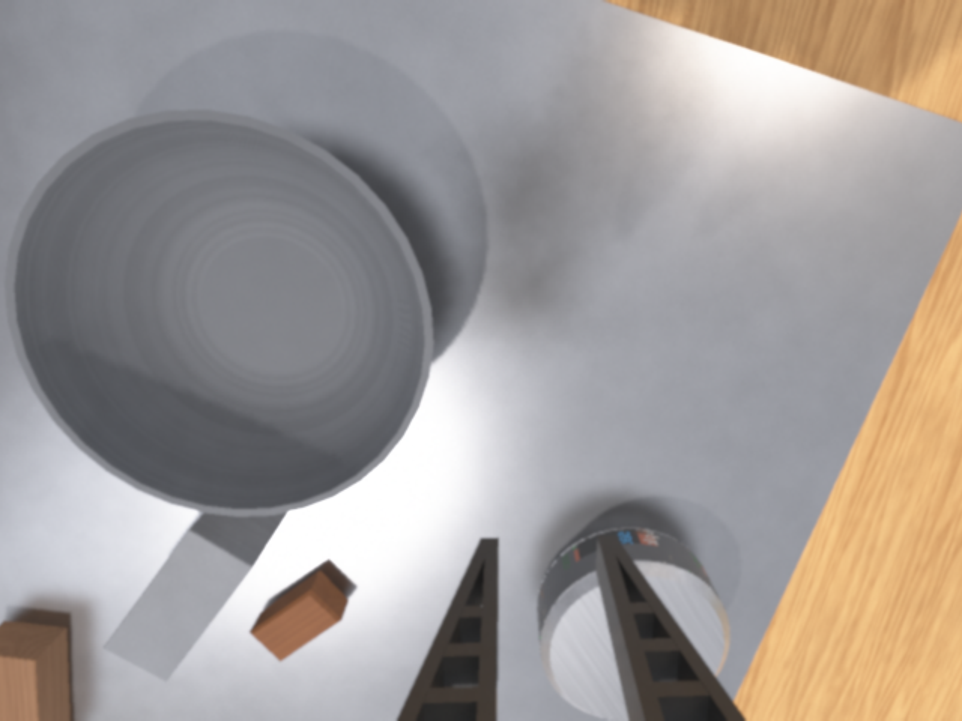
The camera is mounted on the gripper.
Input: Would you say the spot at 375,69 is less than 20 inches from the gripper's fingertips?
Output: yes
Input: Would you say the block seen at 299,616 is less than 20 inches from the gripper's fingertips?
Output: yes
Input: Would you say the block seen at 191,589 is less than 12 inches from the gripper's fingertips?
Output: yes
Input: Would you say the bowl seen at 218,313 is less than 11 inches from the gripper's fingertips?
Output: yes
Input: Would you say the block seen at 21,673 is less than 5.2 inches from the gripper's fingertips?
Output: no
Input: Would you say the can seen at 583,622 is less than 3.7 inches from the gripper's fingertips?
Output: no
